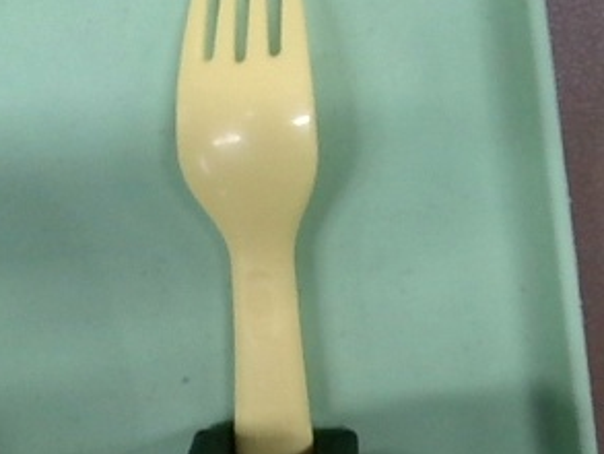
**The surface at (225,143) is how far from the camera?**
14.0 cm

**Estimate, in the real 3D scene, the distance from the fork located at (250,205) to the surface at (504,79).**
5.0 cm

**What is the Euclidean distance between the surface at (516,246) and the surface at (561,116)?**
2.6 cm

